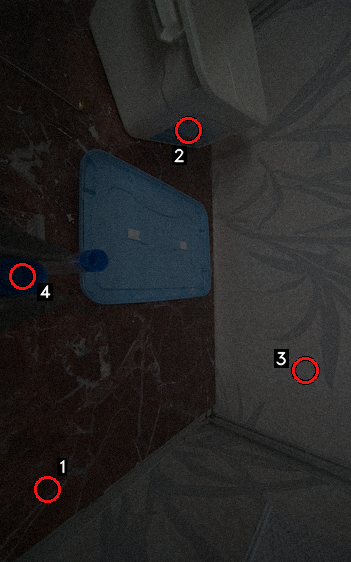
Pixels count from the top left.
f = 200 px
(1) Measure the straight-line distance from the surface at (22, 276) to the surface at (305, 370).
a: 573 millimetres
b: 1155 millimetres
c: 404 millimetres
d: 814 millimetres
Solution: a
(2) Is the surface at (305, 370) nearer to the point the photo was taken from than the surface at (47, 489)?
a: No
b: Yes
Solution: a
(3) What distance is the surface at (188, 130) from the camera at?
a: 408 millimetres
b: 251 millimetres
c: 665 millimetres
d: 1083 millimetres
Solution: a
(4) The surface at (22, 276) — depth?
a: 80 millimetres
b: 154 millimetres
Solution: a
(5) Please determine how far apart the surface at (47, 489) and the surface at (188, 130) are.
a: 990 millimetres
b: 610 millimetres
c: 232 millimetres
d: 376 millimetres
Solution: b
